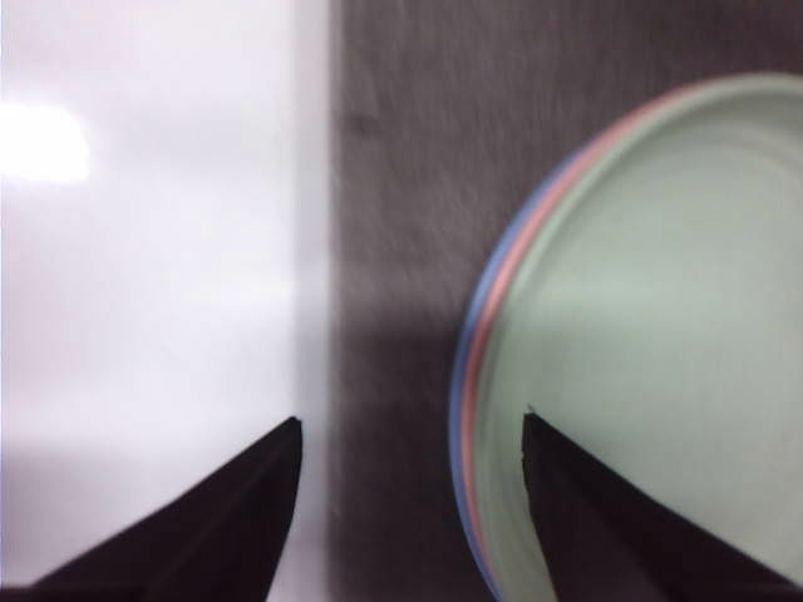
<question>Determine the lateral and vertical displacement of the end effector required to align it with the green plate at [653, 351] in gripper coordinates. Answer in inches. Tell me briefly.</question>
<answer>Shift 3.5 inches right and 0.8 inches down.</answer>
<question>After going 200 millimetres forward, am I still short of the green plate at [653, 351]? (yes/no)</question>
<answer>No.</answer>
